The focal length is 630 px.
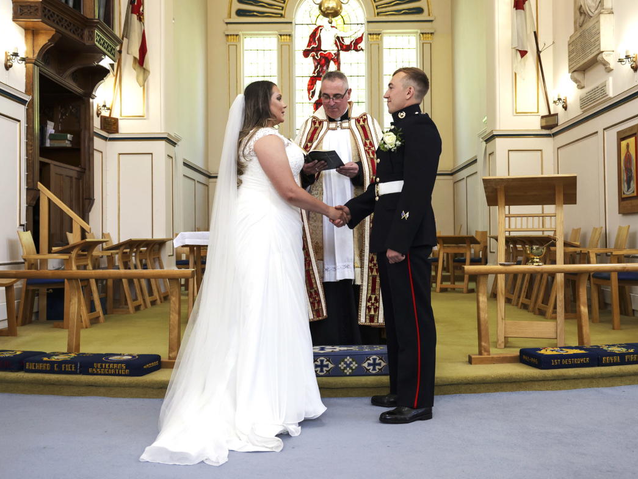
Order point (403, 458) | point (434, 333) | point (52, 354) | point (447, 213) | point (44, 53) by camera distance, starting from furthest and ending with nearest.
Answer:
point (447, 213) > point (44, 53) > point (52, 354) > point (434, 333) > point (403, 458)

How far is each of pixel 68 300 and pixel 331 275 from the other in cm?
289

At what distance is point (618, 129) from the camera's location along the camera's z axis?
6658mm

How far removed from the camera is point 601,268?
3.81m

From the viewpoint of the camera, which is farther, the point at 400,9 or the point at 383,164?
the point at 400,9

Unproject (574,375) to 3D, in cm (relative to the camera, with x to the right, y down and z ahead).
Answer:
(146, 78, 354)

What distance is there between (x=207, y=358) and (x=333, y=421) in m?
0.67

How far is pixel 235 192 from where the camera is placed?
3.07 metres

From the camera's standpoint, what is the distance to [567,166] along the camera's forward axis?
26.3ft

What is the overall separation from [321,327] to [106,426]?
4.80ft

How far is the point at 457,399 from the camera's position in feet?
11.1

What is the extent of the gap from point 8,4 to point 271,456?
535cm

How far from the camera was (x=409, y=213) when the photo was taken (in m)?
2.85

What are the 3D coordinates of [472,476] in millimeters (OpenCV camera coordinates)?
(555, 853, 2244)

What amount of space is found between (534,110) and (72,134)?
6.07 m

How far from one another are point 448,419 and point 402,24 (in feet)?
36.2

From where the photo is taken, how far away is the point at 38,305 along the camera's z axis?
640cm

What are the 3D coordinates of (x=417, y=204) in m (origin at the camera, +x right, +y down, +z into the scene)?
(0.45, -0.16, 2.85)

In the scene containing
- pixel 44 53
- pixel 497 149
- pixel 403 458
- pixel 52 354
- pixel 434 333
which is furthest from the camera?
pixel 497 149

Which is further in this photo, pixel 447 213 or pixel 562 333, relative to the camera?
pixel 447 213

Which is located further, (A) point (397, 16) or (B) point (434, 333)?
(A) point (397, 16)

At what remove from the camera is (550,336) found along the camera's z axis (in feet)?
13.7

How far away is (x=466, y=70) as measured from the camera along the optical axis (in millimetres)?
11086
